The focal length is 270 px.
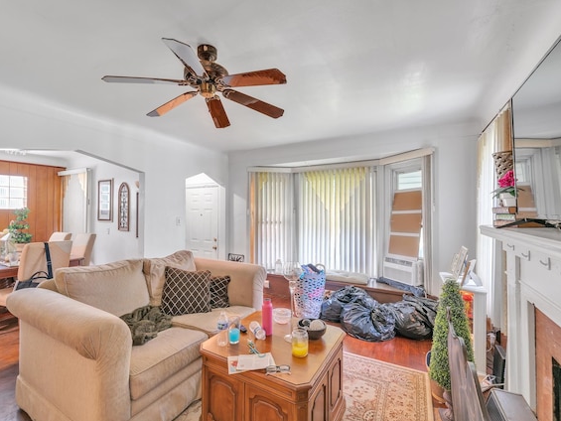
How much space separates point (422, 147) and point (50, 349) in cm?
416

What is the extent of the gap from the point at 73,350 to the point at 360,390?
2046 mm

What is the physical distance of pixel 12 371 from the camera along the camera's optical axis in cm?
230

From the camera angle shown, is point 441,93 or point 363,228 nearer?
point 441,93

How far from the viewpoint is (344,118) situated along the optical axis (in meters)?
3.25

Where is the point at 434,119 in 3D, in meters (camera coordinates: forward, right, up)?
(3.32, 1.80, 1.07)

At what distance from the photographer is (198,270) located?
2.99 meters

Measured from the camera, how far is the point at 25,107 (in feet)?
8.09

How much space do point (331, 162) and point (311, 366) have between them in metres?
3.52

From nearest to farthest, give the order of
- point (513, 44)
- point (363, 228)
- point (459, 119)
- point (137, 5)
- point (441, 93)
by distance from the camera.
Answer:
point (137, 5)
point (513, 44)
point (441, 93)
point (459, 119)
point (363, 228)

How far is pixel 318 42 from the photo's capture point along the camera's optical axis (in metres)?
1.77

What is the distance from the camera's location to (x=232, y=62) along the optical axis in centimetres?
198

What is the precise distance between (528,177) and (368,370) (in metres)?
1.94

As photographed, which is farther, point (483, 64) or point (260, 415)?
point (483, 64)

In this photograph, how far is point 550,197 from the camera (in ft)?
4.43

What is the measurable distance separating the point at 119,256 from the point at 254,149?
123 inches

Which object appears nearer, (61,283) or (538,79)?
(538,79)

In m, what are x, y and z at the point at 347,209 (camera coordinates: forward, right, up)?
(4.58, 1.08, 0.02)

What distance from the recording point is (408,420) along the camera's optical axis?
75.0 inches

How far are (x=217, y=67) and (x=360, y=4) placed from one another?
34.1 inches

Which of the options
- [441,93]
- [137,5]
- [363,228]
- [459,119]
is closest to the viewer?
[137,5]

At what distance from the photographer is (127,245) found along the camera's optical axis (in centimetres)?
476

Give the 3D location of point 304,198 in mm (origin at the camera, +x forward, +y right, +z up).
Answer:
(4932, 410, 221)
